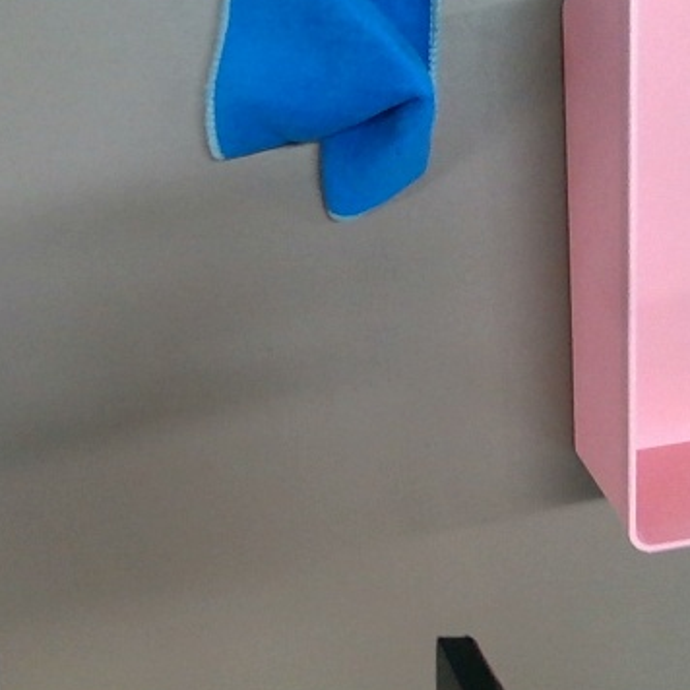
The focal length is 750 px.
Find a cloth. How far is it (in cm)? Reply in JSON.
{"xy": [322, 74], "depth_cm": 40.6}
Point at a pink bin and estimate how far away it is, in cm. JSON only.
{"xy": [603, 297], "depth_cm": 42.2}
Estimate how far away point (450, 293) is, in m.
0.482
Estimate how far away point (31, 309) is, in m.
0.479
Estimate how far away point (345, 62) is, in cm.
39.9
